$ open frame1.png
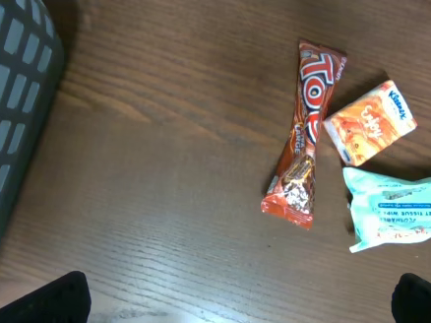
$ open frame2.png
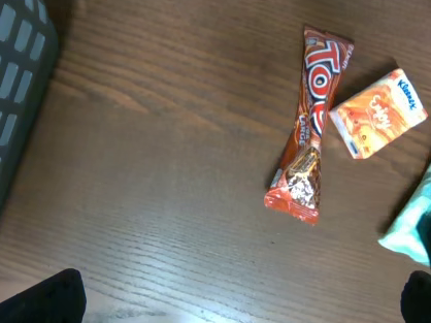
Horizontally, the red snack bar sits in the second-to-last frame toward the right.
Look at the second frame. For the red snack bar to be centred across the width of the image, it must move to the left.
